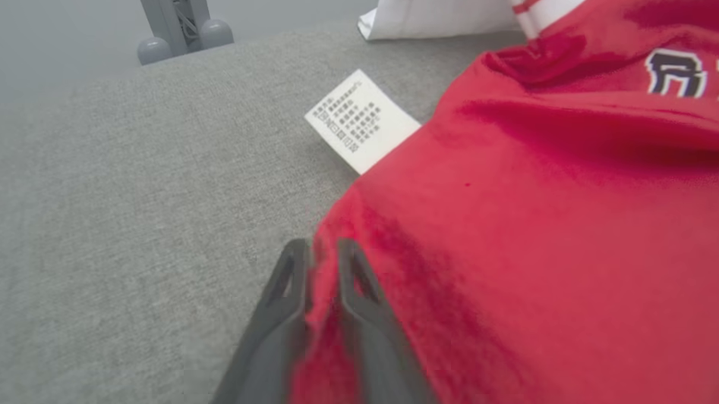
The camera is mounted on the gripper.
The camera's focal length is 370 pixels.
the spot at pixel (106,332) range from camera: 9.5 centimetres
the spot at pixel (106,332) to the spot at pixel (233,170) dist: 6.4 centimetres
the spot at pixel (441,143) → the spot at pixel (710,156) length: 8.2 centimetres
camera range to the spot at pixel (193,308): 10.0 centimetres
